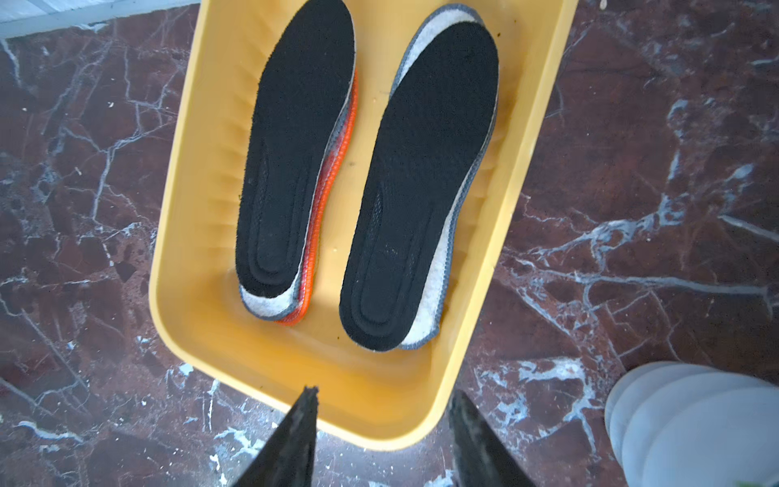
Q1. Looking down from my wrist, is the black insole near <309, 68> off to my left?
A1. Yep.

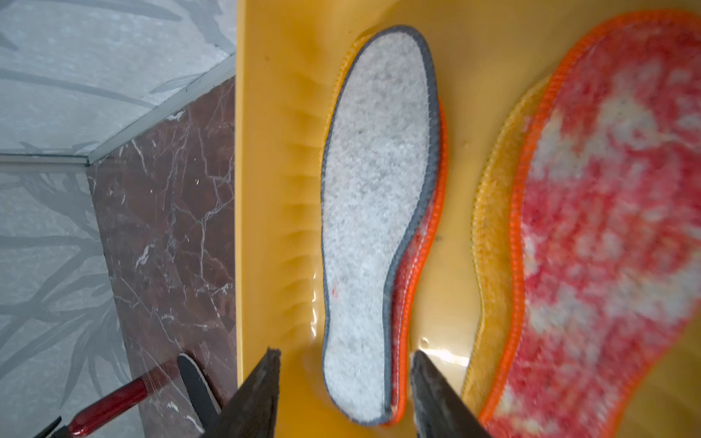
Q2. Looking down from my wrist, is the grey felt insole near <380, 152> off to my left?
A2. Nope.

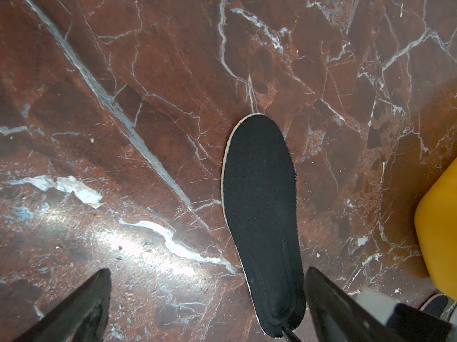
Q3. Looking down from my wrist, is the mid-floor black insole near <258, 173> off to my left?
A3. Nope.

